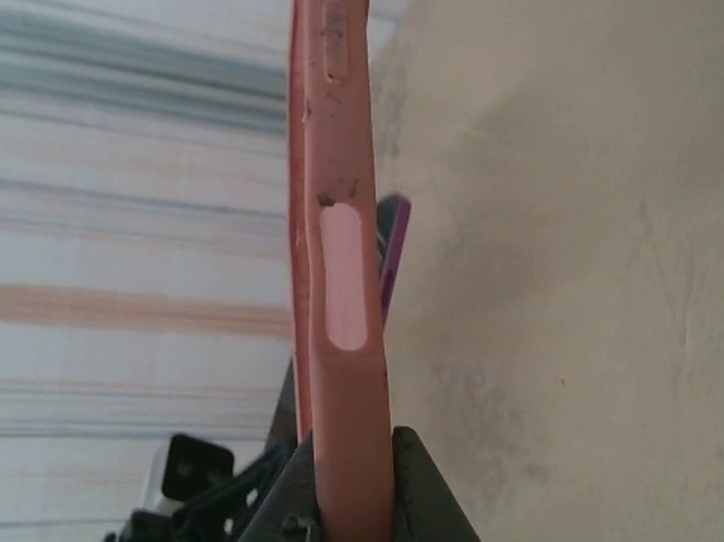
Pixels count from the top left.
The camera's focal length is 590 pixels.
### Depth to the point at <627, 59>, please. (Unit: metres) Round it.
The camera is 0.27 metres from the point at <627, 59>.

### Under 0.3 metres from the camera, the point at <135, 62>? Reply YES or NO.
NO

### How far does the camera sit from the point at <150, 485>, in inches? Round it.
Around 12 inches.

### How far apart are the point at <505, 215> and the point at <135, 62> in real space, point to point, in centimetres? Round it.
Just about 45 centimetres.

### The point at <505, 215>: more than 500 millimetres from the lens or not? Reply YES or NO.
NO

